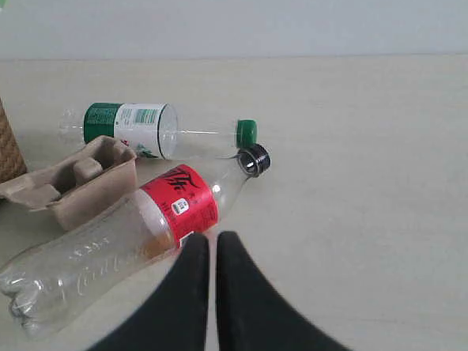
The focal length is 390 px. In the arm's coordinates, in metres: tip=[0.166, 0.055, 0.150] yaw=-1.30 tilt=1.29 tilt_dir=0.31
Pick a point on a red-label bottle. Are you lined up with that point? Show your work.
Red-label bottle: at (120, 243)
Spot straight below the gripper: below the image
Offset right in the image: about -0.086 m
Offset up in the image: about 0.127 m
Image right, in the arm's axes = (cos(yaw), sin(yaw)) = (cos(-1.30), sin(-1.30)) = (0.267, -0.964)
Image up, in the arm's axes = (-sin(yaw), cos(yaw)) = (0.964, 0.267)
Move = offset right * image right + offset up * image up = -0.086 * (0.267, -0.964) + 0.127 * (0.964, 0.267) = (0.099, 0.117) m
Target = tip + move = (0.166, 0.055) + (0.099, 0.117) = (0.265, 0.172) m
Distance to move = sqrt(0.099^2 + 0.117^2) = 0.153 m
Lined up (within 0.02 m)? 0.153 >= 0.02, so no
